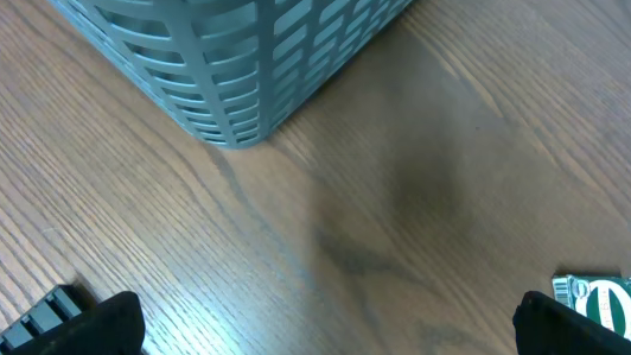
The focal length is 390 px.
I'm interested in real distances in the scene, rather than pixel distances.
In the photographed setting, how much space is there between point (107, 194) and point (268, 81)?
0.196 m

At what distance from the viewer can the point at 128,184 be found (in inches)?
13.28

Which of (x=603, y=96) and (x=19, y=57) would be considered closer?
(x=19, y=57)

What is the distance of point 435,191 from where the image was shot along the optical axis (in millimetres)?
359

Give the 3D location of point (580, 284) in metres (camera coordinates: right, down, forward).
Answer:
(0.230, 0.093, 0.323)

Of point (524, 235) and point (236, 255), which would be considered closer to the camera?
point (236, 255)

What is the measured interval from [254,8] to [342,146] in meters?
0.213

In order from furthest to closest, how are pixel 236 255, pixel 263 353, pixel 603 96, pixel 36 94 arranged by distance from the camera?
pixel 603 96 > pixel 36 94 > pixel 236 255 > pixel 263 353

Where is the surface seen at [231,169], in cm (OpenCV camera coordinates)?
(-7.5, -0.7, 34.9)

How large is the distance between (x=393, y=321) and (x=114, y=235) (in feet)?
0.804

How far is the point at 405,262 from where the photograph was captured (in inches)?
13.30

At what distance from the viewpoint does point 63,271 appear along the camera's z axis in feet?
1.030

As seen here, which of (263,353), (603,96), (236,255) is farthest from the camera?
(603,96)

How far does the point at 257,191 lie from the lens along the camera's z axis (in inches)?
13.59

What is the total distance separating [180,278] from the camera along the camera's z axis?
320 mm

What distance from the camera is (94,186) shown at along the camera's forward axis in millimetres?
335

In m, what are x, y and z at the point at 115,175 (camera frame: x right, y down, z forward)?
(-0.173, -0.002, 0.339)

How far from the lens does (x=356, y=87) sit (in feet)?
1.256

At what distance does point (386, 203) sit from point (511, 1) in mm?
287

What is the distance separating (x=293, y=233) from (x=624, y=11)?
470 millimetres

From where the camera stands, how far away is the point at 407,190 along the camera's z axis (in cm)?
35.7

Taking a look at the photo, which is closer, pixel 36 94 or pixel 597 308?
pixel 597 308

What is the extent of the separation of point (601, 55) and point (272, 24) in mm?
428
